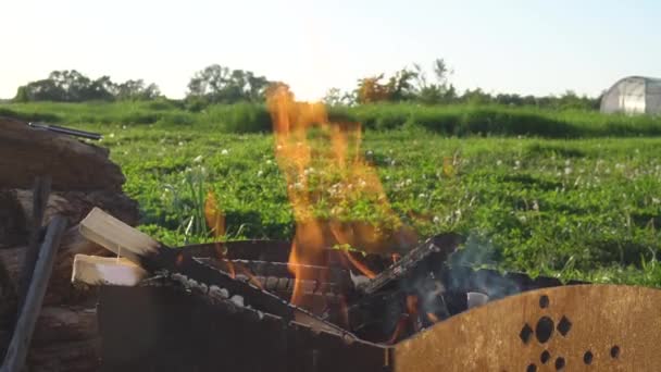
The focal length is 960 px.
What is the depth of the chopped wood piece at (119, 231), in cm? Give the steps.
Edges: (87, 213), (157, 252)
True span ≈ 17.3 cm
Span in the image = √((157 − 87)² + (252 − 213)²) = 80 px
Distance = focal length × true span ÷ span in the image = 960 × 17.3 ÷ 80 = 207.6 cm
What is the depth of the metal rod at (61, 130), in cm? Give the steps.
Edges: (28, 123), (101, 138)
True span ≈ 24.1 cm
Span in the image = √((101 − 28)² + (138 − 123)²) = 75 px
Distance = focal length × true span ÷ span in the image = 960 × 24.1 ÷ 75 = 308.5 cm
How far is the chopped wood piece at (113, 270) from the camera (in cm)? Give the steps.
Edges: (71, 268), (145, 275)
True span ≈ 16.5 cm
Span in the image = √((145 − 71)² + (275 − 268)²) = 74 px
Distance = focal length × true span ÷ span in the image = 960 × 16.5 ÷ 74 = 214.1 cm
